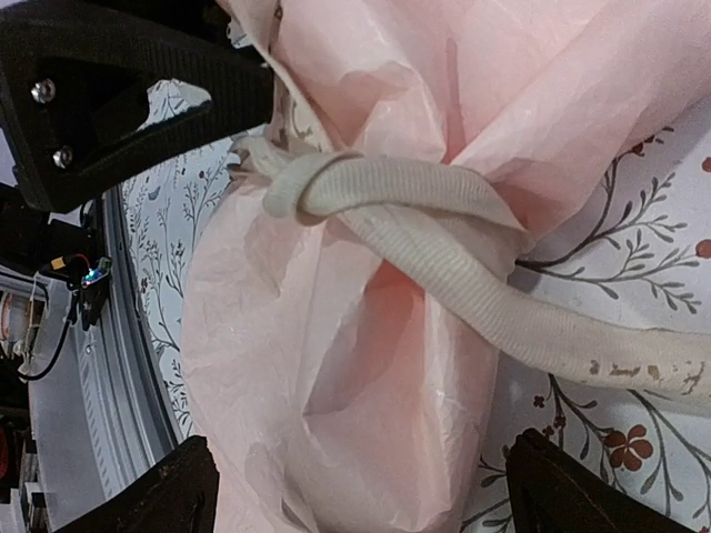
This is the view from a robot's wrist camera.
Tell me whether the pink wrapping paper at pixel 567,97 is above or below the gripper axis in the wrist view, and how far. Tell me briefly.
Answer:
Looks like 9.1 cm up.
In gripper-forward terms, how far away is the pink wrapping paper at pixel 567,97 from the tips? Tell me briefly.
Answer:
Still 1.5 cm.
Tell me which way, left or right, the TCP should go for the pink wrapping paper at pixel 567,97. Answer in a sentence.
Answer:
The answer is right.
